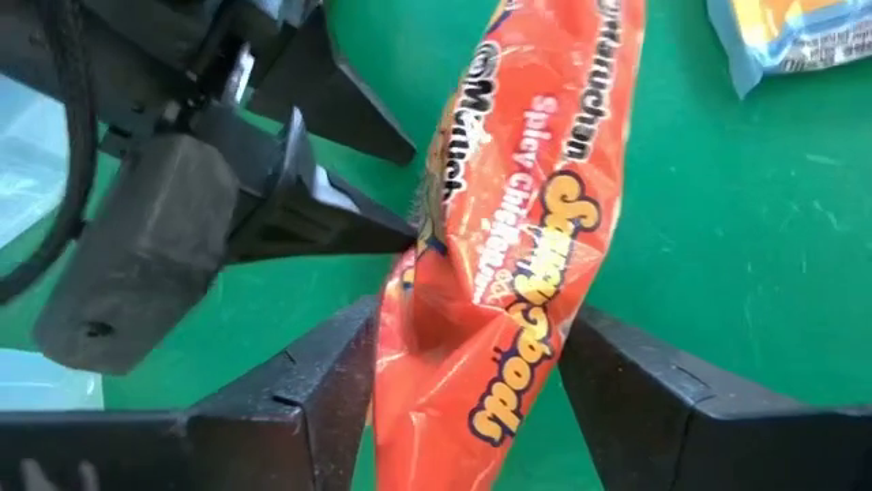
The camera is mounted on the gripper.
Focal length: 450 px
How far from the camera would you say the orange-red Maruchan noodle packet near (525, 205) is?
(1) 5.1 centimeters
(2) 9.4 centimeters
(2)
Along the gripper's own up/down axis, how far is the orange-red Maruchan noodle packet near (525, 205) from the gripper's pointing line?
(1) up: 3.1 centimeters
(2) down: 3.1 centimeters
(1)
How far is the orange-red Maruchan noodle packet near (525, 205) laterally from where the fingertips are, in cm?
right: 0.9 centimeters
